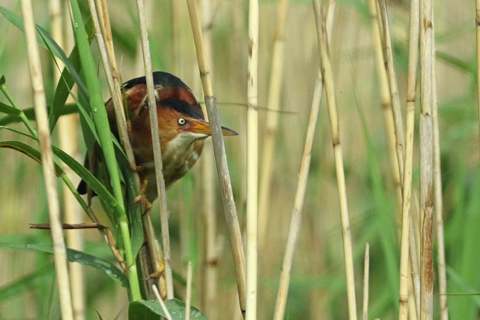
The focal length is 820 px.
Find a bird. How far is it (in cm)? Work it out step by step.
Location: (171, 130)
Endpoints: (151, 202), (169, 74)
Apparent size = √((169 - 151)² + (202 - 74)²) = 129 px
Actual size ≈ 11.5 cm
Depth = focal length × actual size / apparent size = 820 × 11.5 / 129 = 73.1 cm
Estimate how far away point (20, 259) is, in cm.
87.5
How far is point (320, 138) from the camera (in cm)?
91.8
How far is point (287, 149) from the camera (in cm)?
92.3
